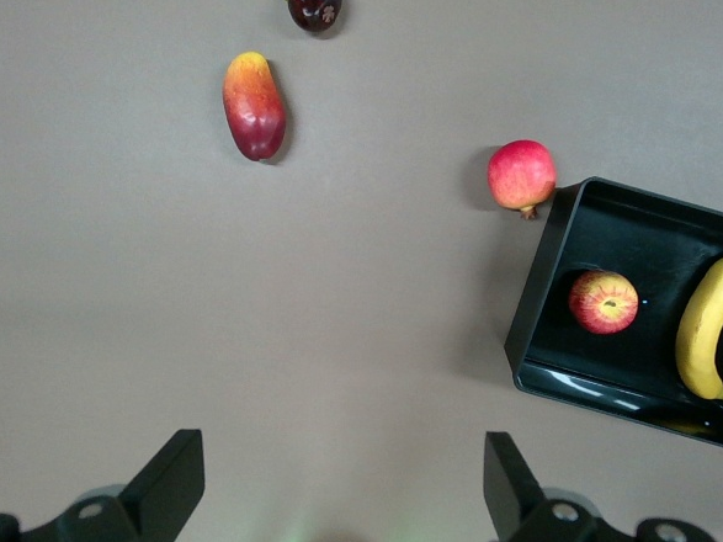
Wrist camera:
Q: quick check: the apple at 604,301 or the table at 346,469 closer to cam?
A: apple
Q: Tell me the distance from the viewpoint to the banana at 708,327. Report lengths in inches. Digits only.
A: 21.9
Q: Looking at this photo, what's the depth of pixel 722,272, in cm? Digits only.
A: 55.2
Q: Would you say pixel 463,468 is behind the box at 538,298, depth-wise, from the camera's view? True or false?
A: True
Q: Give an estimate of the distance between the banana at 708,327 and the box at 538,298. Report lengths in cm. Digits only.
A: 22.4
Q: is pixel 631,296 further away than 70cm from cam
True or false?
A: False
